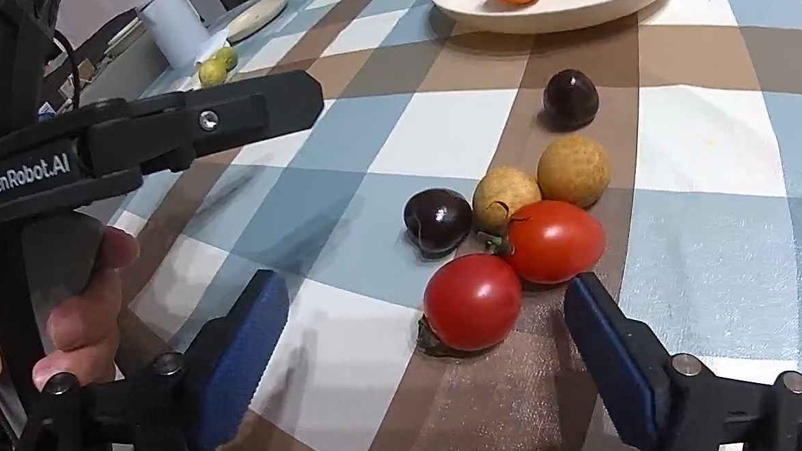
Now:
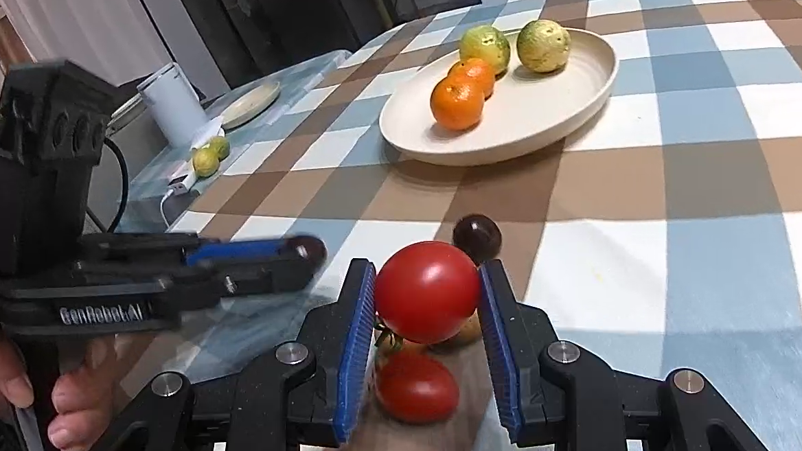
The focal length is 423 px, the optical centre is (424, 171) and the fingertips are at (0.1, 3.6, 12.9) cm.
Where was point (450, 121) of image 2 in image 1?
out of view
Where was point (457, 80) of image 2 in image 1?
out of view
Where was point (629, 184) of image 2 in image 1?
[716, 57]
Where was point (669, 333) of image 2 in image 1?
[791, 197]
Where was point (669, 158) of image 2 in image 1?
[748, 38]
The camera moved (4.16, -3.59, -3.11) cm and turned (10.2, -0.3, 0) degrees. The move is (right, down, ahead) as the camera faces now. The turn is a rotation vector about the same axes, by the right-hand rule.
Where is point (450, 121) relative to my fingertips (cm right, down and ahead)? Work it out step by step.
Match in image 1: out of view, so can't triangulate
Depth ≈ 31.5 cm
Right of the camera = (x - centre x) · depth / focal length = (450 - 424) · 31.5 / 423 = 1.9 cm
Down from the camera = (y - centre y) · depth / focal length = (121 - 171) · 31.5 / 423 = -3.7 cm
Offset = (right, down, depth) - fingertips = (1.9, -3.7, 31.5) - (0.1, 3.6, 12.9) = (1.8, -7.3, 18.6) cm
Between the fingers? no
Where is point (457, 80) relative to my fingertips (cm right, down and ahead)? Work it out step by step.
Match in image 1: out of view, so can't triangulate
Depth ≈ 31.5 cm
Right of the camera = (x - centre x) · depth / focal length = (457 - 424) · 31.5 / 423 = 2.5 cm
Down from the camera = (y - centre y) · depth / focal length = (80 - 171) · 31.5 / 423 = -6.8 cm
Offset = (right, down, depth) - fingertips = (2.5, -6.8, 31.5) - (0.1, 3.6, 12.9) = (2.4, -10.4, 18.6) cm
Between the fingers? no
